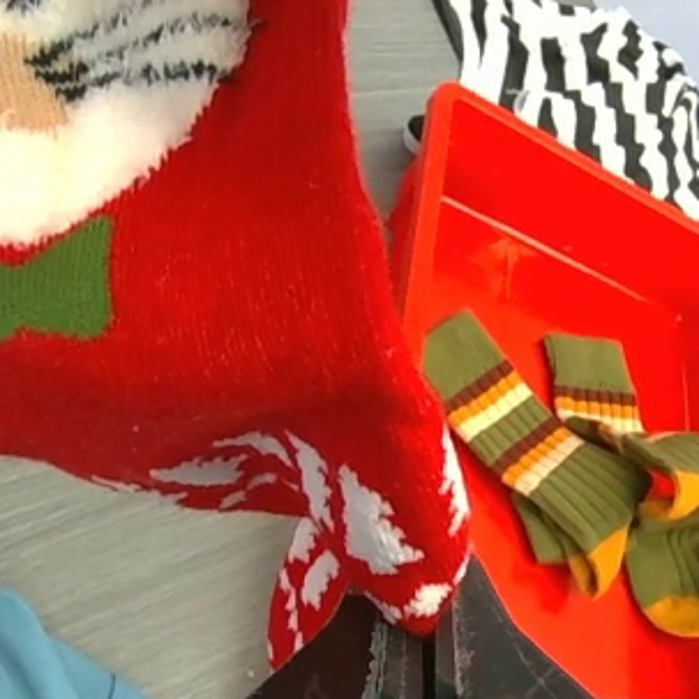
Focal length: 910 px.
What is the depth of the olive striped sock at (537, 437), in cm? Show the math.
Real span ~ 17.7 cm
Opposite edges: (444, 324), (626, 545)
Span in pixels = sqrt((626 - 444)**2 + (545 - 324)**2) = 286 px
Depth = focal length * real span / span in pixels = 910 * 17.7 / 286 = 56.3 cm
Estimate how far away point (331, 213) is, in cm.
8.3
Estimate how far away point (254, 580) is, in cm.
45.2
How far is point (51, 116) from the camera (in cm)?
8.2
